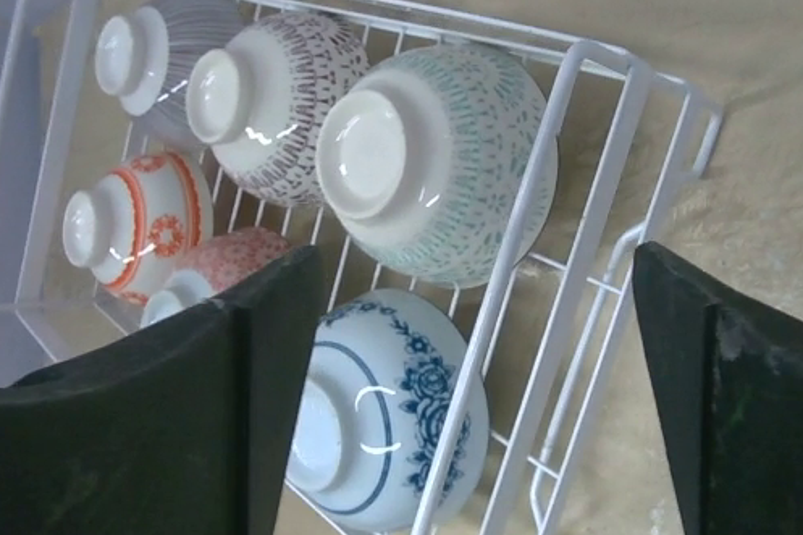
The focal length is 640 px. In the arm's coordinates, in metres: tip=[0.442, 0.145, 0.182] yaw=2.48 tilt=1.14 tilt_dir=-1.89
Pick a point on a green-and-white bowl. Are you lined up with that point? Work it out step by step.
Green-and-white bowl: pixel (438, 165)
Spot straight below the gripper: (592, 260)
Gap right in the image ≈ -0.066 m
Gap up in the image ≈ 0.037 m
Image right, in the arm's axes = (cos(yaw), sin(yaw)) = (cos(2.48), sin(2.48)) = (-0.789, 0.614)
Image up, in the arm's axes = (-sin(yaw), cos(yaw)) = (-0.614, -0.789)
Move = gap right × image right + gap up × image up = -0.066 × (-0.789, 0.614) + 0.037 × (-0.614, -0.789) = (0.029, -0.070) m
Target = tip + move = (0.442, 0.145) + (0.029, -0.070) = (0.471, 0.075) m
Length of the move = √(0.029² + (-0.070)²) = 0.076 m
Lined up (within 0.02 m)? 0.076 ≥ 0.02, so no
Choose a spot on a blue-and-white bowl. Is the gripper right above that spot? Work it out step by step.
Blue-and-white bowl: pixel (390, 416)
Spot straight below the gripper: (592, 260)
Gap right in the image ≈ -0.105 m
Gap up in the image ≈ -0.064 m
Image right, in the arm's axes = (cos(yaw), sin(yaw)) = (cos(2.48), sin(2.48)) = (-0.789, 0.614)
Image up, in the arm's axes = (-sin(yaw), cos(yaw)) = (-0.614, -0.789)
Move = gap right × image right + gap up × image up = -0.105 × (-0.789, 0.614) + (-0.064) × (-0.614, -0.789) = (0.122, -0.014) m
Target = tip + move = (0.442, 0.145) + (0.122, -0.014) = (0.564, 0.131) m
Length of the move = √(0.122² + (-0.014)²) = 0.123 m
Lined up (within 0.02 m)? 0.123 ≥ 0.02, so no
